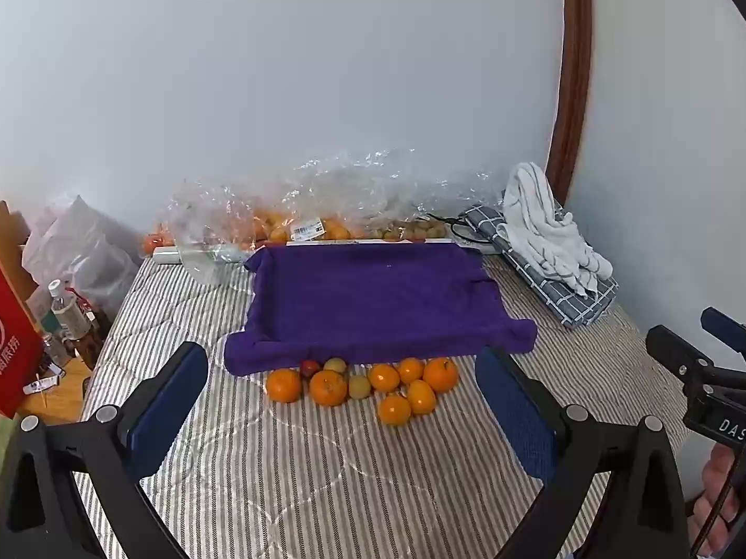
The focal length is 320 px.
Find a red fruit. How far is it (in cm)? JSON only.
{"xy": [308, 367], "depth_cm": 34.7}
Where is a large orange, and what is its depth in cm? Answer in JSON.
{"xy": [328, 388], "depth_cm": 31.4}
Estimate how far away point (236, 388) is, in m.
0.33
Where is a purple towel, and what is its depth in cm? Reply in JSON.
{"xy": [360, 304], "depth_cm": 45.8}
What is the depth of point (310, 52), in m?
0.50
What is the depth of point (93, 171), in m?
0.53
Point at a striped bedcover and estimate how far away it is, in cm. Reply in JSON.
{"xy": [259, 483], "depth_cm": 24.0}
